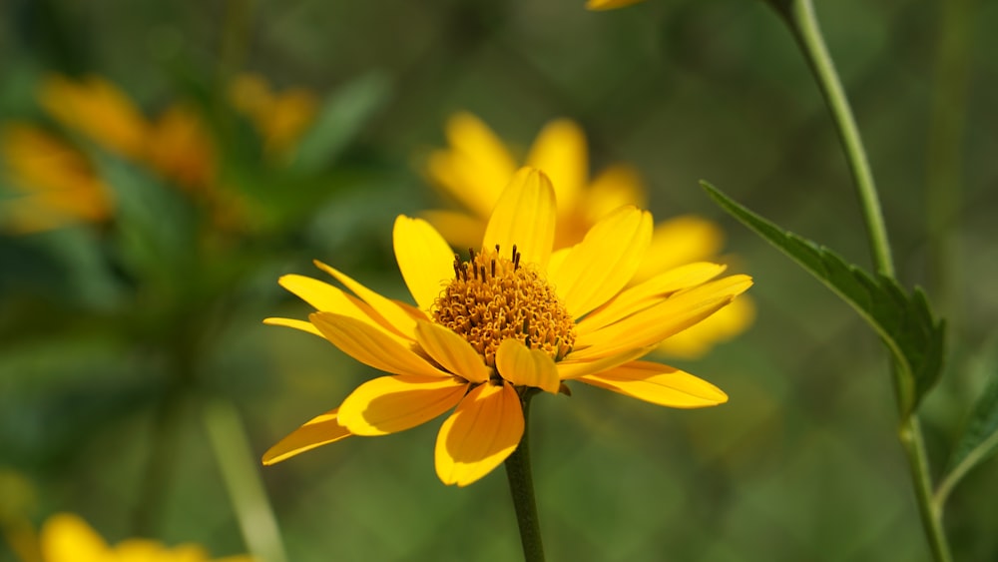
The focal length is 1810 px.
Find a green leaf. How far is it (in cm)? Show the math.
Pixel: (866, 299)
Edge pixels: (701, 182), (940, 367)
Span in the image = √((940 − 701)² + (367 − 182)²) = 302 px
Physical span ≈ 3.9 cm
Distance from the camera = focal length × physical span ÷ span in the image = 1810 × 3.9 ÷ 302 = 23.4 cm
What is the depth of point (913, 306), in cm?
23.2
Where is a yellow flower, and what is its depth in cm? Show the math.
Pixel: (507, 327)
Edge pixels: (263, 455), (750, 280)
Span in the image = √((750 − 263)² + (455 − 280)²) = 517 px
Physical span ≈ 7.0 cm
Distance from the camera = focal length × physical span ÷ span in the image = 1810 × 7.0 ÷ 517 = 24.5 cm
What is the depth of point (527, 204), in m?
0.264
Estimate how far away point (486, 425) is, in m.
0.225
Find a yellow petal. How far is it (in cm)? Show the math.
Pixel: (660, 318)
Edge pixels: (570, 354), (749, 281)
Span in the image = √((749 − 570)² + (354 − 281)²) = 193 px
Physical span ≈ 2.5 cm
Distance from the camera = focal length × physical span ÷ span in the image = 1810 × 2.5 ÷ 193 = 23.4 cm
